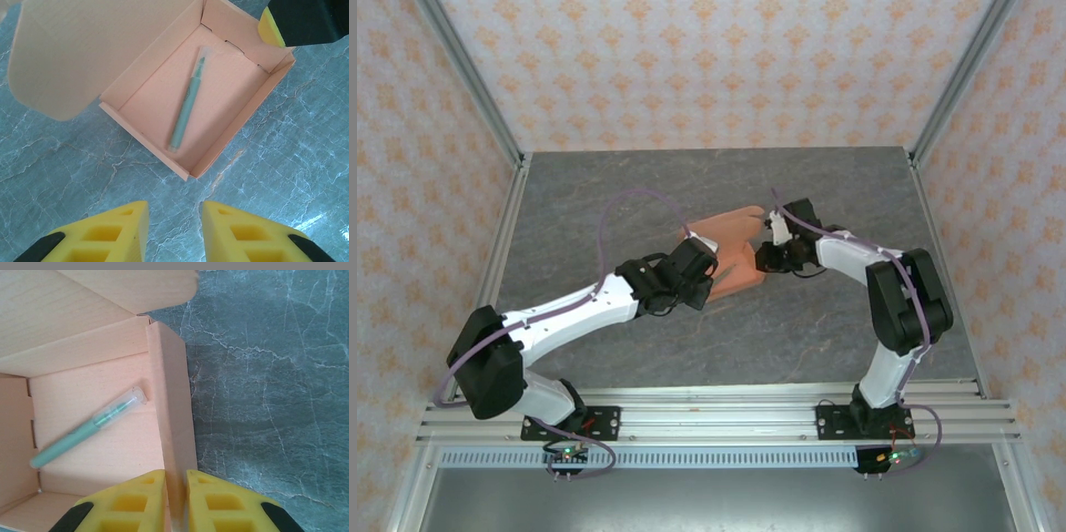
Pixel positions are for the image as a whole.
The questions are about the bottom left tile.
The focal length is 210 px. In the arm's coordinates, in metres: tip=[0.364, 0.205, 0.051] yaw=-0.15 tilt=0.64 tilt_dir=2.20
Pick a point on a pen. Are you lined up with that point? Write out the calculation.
Pen: pixel (87, 429)
Spot straight below the gripper: (177, 479)
Offset right in the image ≈ -0.082 m
Offset up in the image ≈ 0.013 m
Image right, in the arm's axes = (cos(yaw), sin(yaw)) = (cos(-0.15), sin(-0.15)) = (0.989, -0.149)
Image up, in the arm's axes = (-sin(yaw), cos(yaw)) = (0.149, 0.989)
Move = offset right * image right + offset up * image up = -0.082 * (0.989, -0.149) + 0.013 * (0.149, 0.989) = (-0.079, 0.025) m
Target = tip + move = (0.364, 0.205) + (-0.079, 0.025) = (0.285, 0.230) m
Distance to move = sqrt((-0.079)^2 + 0.025^2) = 0.083 m
Lined up (within 0.02 m)? 0.083 >= 0.02, so no
